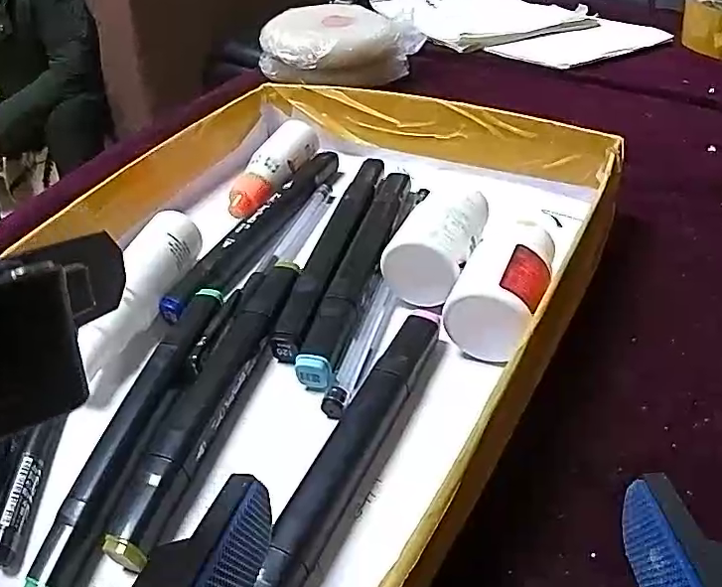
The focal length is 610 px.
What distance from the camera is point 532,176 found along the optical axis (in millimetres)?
313

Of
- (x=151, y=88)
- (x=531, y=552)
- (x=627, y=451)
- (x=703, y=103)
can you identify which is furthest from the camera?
(x=151, y=88)

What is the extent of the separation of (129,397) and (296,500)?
79mm

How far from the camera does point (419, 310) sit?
9.71 inches

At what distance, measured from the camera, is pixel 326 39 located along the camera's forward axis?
1.423 feet

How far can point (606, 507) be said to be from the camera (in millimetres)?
173

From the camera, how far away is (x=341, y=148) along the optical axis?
0.37 m

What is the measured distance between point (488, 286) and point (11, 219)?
0.33 metres

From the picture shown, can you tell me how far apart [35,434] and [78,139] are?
1.36 meters

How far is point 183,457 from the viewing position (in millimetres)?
194

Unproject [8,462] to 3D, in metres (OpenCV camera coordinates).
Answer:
(-0.137, 0.061, 0.199)

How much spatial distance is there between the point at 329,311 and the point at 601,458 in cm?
11.5

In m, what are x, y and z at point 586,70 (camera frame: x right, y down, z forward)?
(0.185, -0.192, 0.467)

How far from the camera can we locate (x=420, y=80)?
1.539 feet

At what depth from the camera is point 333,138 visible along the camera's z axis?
0.37 m

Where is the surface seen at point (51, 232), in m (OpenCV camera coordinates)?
(-0.153, -0.031, 0.272)

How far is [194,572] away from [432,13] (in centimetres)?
62.5

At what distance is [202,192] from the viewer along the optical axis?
35.1cm

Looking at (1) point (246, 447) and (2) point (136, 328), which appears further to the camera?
(2) point (136, 328)

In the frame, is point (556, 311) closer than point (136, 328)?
Yes

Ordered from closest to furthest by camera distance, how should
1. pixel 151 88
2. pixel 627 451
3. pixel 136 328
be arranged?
pixel 627 451, pixel 136 328, pixel 151 88

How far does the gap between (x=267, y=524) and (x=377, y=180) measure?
0.23 metres

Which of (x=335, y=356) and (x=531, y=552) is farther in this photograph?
(x=335, y=356)
